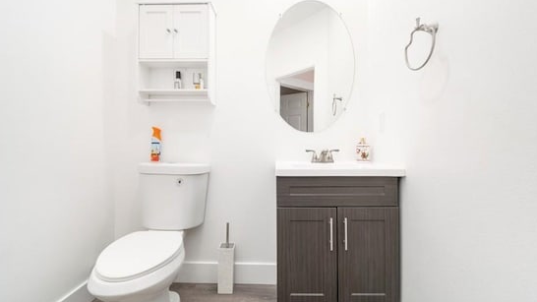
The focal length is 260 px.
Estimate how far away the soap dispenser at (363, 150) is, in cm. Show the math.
Opposite edges: (362, 137), (362, 161)
Real size ≈ 16.3 cm
Apparent size = 161 − 137 = 24 px
Depth = focal length × real size / apparent size = 260 × 16.3 / 24 = 176.6 cm
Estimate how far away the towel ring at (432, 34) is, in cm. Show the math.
Opposite edges: (433, 22), (414, 71)
Real size ≈ 21.0 cm
Apparent size = √((433 − 414)² + (71 − 22)²) = 53 px
Depth = focal length × real size / apparent size = 260 × 21.0 / 53 = 103.0 cm
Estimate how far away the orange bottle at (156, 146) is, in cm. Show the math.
Opposite edges: (156, 126), (155, 162)
Real size ≈ 24.1 cm
Apparent size = √((156 − 155)² + (162 − 126)²) = 36 px
Depth = focal length × real size / apparent size = 260 × 24.1 / 36 = 174.1 cm
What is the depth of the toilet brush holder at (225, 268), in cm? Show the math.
Opposite edges: (225, 243), (224, 294)
Real size ≈ 33.4 cm
Apparent size = √((225 − 224)² + (294 − 243)²) = 51 px
Depth = focal length × real size / apparent size = 260 × 33.4 / 51 = 170.3 cm
